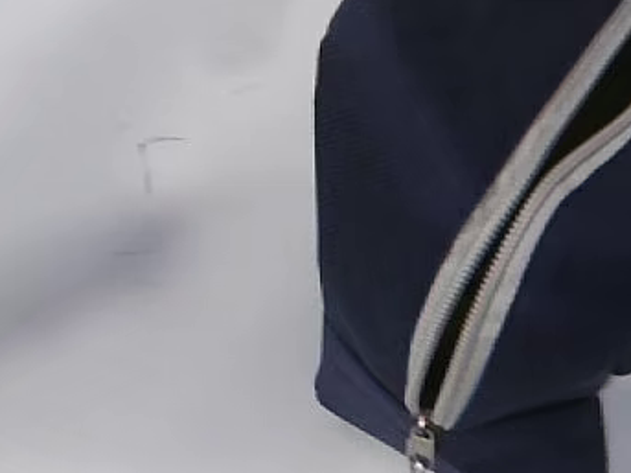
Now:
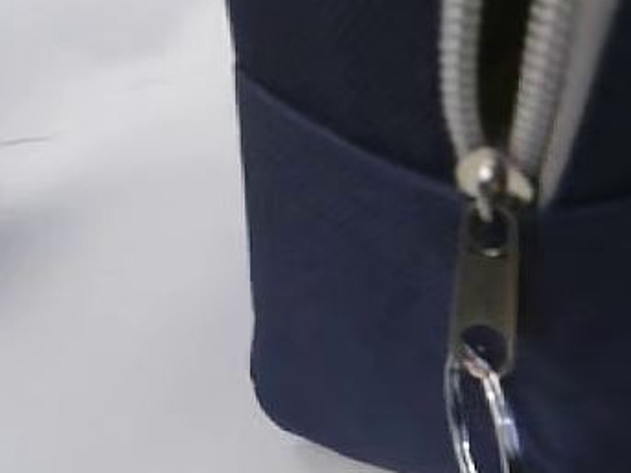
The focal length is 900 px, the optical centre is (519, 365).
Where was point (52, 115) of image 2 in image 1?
[185, 116]
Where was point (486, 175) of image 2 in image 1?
[423, 424]
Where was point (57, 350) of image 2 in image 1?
[200, 326]
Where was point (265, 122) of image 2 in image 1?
[335, 344]
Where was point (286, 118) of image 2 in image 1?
[344, 351]
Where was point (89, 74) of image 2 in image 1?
[209, 75]
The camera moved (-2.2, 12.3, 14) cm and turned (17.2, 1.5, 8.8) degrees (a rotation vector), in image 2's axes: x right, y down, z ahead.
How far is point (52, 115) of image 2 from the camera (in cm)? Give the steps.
Match in image 1: (185, 116)
Lens distortion: small
Without the rotation = (185, 116) rotated by (-17.2, -1.5, -8.8) degrees = (155, 444)
Disparity in y = 444 - 115 = 329 px
Pixels from centre = 444 - 365 = 79 px
Depth = (focal length × move down - pixels from centre × move ahead) / disparity = (900 × 12.3 - 79 × 14) / 329 = (11070 - 1106) / 329 = 9964 / 329 = 30.3 cm
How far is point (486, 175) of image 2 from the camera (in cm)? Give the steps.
Match in image 1: (423, 424)
Lens distortion: small
Without the rotation = (423, 424) rotated by (-17.2, -1.5, -8.8) degrees = (424, 727)
Disparity in y = 727 - 175 = 552 px
Pixels from centre = 727 - 365 = 362 px
Depth = (focal length × move down - pixels from centre × move ahead) / disparity = (900 × 12.3 - 362 × 14) / 552 = (11070 - 5068) / 552 = 6002 / 552 = 10.9 cm
